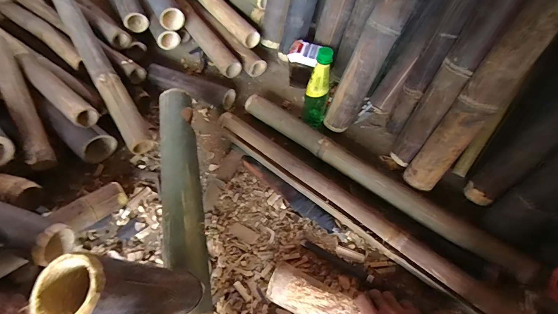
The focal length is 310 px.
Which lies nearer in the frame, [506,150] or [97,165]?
[506,150]

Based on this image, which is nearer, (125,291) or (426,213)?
(125,291)

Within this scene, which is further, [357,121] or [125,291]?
[357,121]

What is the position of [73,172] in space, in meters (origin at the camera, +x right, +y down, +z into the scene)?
(-0.465, 0.033, 0.694)

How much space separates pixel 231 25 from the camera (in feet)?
2.705

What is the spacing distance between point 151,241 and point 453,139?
610 mm

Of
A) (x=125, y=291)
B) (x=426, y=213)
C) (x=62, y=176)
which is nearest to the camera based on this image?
(x=125, y=291)

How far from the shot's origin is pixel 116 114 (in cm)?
65.9

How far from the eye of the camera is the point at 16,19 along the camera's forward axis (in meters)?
0.824

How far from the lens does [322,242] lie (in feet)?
2.002

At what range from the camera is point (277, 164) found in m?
0.648

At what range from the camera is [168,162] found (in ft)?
1.754

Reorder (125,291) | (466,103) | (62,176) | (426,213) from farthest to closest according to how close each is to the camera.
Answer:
(62,176) → (426,213) → (466,103) → (125,291)

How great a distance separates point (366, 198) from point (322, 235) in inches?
4.85

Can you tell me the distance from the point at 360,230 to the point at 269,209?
189 mm

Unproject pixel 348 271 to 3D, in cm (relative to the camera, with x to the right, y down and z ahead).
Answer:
(13.0, 21.4, 57.8)

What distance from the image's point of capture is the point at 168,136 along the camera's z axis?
557 mm

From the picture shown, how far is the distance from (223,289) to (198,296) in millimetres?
119

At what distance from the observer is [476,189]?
0.624 meters

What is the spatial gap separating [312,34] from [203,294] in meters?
0.743

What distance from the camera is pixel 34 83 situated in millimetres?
670

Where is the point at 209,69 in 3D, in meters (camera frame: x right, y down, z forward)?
(-0.196, -0.249, 0.861)

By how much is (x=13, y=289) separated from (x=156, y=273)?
0.383 m
